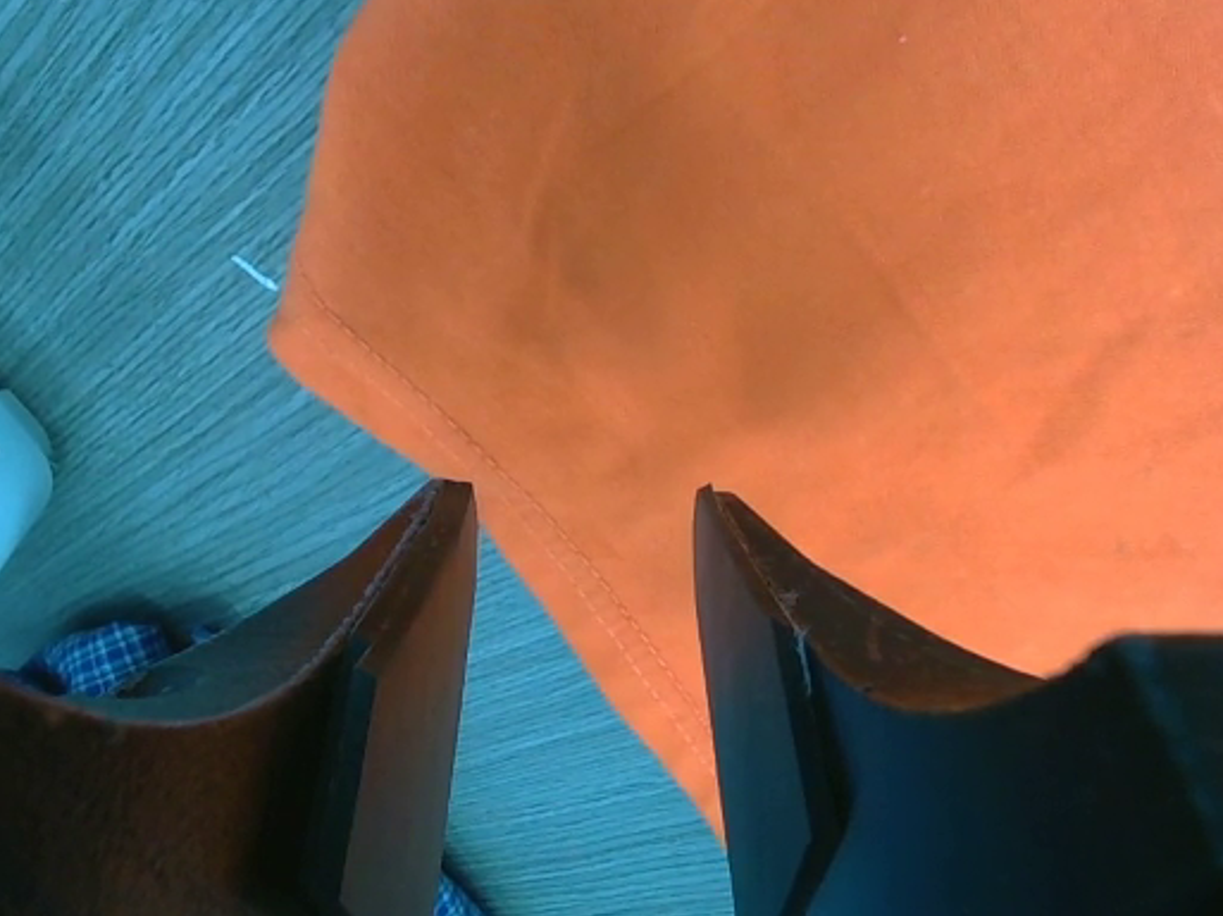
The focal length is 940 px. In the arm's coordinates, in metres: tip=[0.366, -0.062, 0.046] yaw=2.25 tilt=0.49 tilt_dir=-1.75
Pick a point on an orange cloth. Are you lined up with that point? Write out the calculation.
Orange cloth: pixel (873, 172)
Spot straight below the gripper: (641, 408)
Error right in the image ≈ 0.036 m
Error up in the image ≈ 0.049 m
Image right, in the arm's axes = (cos(yaw), sin(yaw)) = (cos(2.25), sin(2.25)) = (-0.628, 0.778)
Image up, in the arm's axes = (-sin(yaw), cos(yaw)) = (-0.778, -0.628)
Move = error right × image right + error up × image up = 0.036 × (-0.628, 0.778) + 0.049 × (-0.778, -0.628) = (-0.061, -0.003) m
Goal = tip + move = (0.366, -0.062) + (-0.061, -0.003) = (0.305, -0.065) m
Length of the move = √((-0.061)² + (-0.003)²) = 0.061 m
Lined up (within 0.02 m)? 0.061 ≥ 0.02, so no
